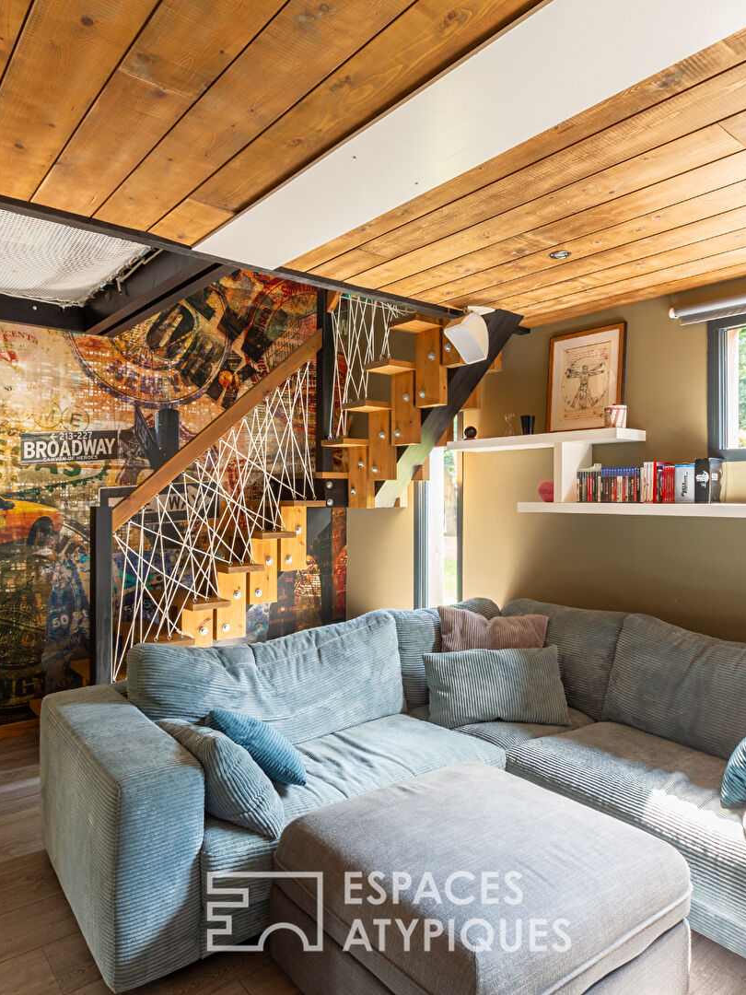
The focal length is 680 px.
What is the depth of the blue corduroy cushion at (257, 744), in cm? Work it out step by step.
Endpoints: (214, 709), (305, 784)
True size ~ 39.4 cm
Size in pixels = sqrt((305 - 214)**2 + (784 - 709)**2) = 118 px
Distance from the camera = focal length * true size / size in pixels = 680 * 39.4 / 118 = 227.1 cm
